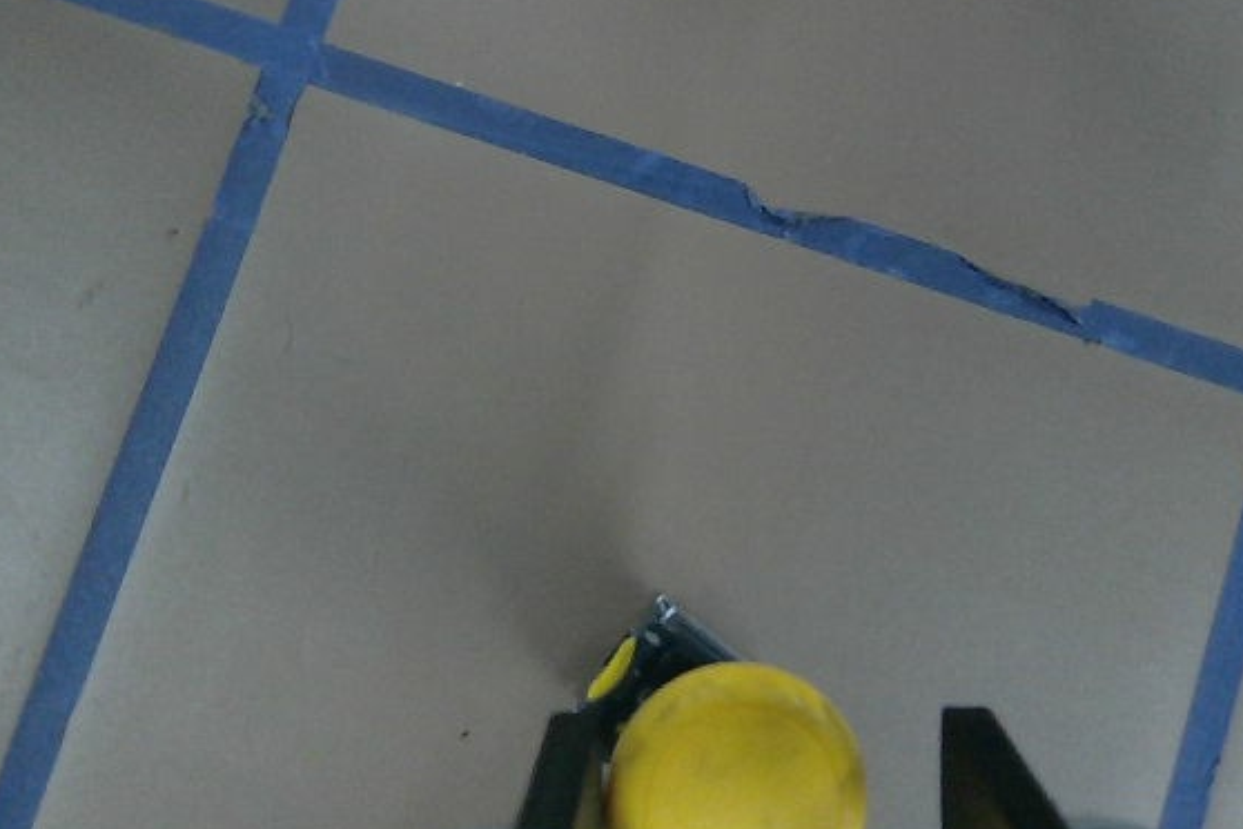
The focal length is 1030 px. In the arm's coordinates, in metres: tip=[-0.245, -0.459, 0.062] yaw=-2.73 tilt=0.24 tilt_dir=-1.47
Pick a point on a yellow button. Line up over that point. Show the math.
Yellow button: pixel (736, 778)
Spot straight below the gripper: (771, 775)
Error right in the image: about -0.006 m
Error up in the image: about 0.003 m
Image right, in the arm's axes = (cos(yaw), sin(yaw)) = (cos(-2.73), sin(-2.73)) = (-0.916, -0.400)
Image up, in the arm's axes = (-sin(yaw), cos(yaw)) = (0.400, -0.916)
Move = error right * image right + error up * image up = -0.006 * (-0.916, -0.400) + 0.003 * (0.400, -0.916) = (0.007, 0.000) m
Goal = tip + move = (-0.245, -0.459) + (0.007, 0.000) = (-0.238, -0.459) m
Distance to move = sqrt(0.007^2 + 0.000^2) = 0.007 m
Lined up before the move (within 0.02 m)? 0.007 < 0.02, so yes
